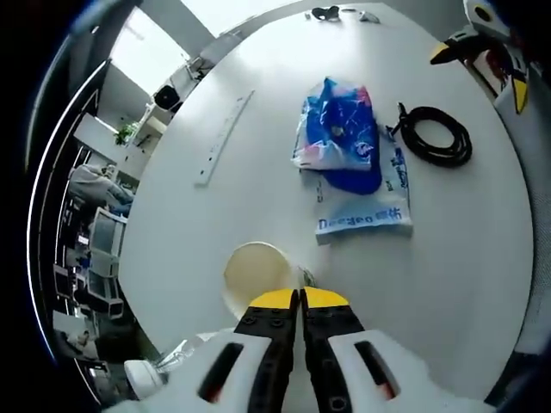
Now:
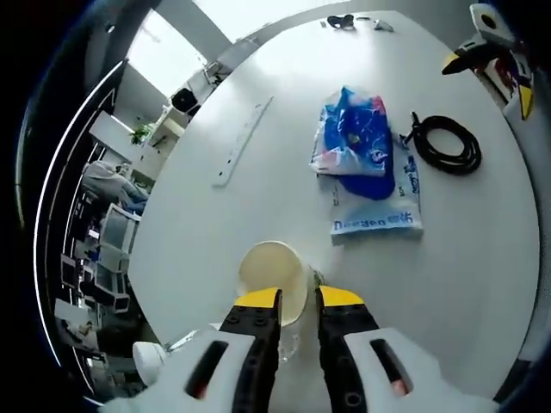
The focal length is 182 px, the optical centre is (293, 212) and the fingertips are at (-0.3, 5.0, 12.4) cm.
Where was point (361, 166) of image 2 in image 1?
[345, 160]
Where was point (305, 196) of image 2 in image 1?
[288, 193]
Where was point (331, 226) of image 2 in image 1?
[315, 225]
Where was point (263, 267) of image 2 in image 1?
[250, 269]
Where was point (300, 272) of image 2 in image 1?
[288, 273]
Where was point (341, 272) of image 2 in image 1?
[328, 272]
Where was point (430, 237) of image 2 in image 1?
[420, 233]
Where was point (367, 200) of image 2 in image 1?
[353, 195]
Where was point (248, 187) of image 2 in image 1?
[230, 184]
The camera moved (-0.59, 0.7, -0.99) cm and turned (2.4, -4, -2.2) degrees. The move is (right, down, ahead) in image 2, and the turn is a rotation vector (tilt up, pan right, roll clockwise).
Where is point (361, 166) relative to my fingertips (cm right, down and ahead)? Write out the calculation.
In image 1: (345, 160)
Lens distortion: small
Corrected for the turn = (345, 160) rotated by (-2.4, 4, 2.2) degrees = (360, 169)
Shift in y = 169 - 166 = 3 px, too small to triangulate
Depth by eye ≈ 20.1 cm
Right of the camera ≈ 8.1 cm
Down from the camera ≈ -5.4 cm
Offset = (right, down, depth) - fingertips = (8.1, -5.4, 20.1) - (-0.3, 5.0, 12.4) = (8.4, -10.4, 7.7) cm
Between the fingers? no
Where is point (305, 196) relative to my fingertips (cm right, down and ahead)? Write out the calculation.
In image 1: (288, 193)
Lens distortion: small
Corrected for the turn = (288, 193) rotated by (-2.4, 4, 2.2) degrees = (301, 201)
Shift in y = 201 - 196 = 5 px, too small to triangulate
Depth by eye ≈ 25.6 cm
Right of the camera = (x - centre x) · depth / focal length = (305 - 293) · 25.6 / 182 = 1.7 cm
Down from the camera = (y - centre y) · depth / focal length = (196 - 212) · 25.6 / 182 = -2.3 cm
Offset = (right, down, depth) - fingertips = (1.7, -2.3, 25.6) - (-0.3, 5.0, 12.4) = (2.0, -7.3, 13.2) cm
Between the fingers? no
